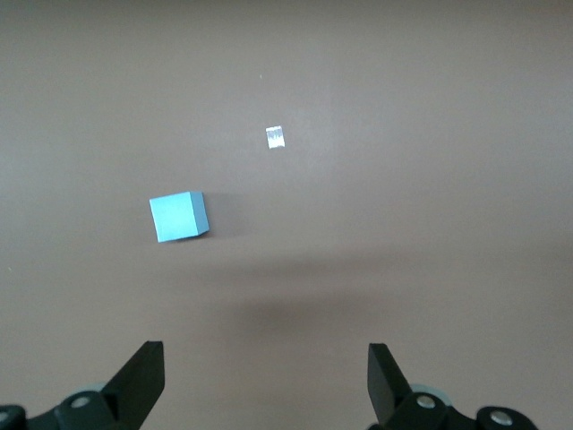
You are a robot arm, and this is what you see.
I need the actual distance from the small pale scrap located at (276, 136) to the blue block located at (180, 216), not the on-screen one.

Around 7.3 inches

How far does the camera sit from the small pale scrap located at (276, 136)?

Around 21.0 inches

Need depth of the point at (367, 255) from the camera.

Around 21.5 inches

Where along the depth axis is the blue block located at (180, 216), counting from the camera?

Around 19.4 inches

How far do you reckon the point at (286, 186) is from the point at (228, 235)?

Around 4.7 inches

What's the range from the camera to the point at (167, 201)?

Around 19.3 inches

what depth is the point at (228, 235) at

Around 21.6 inches

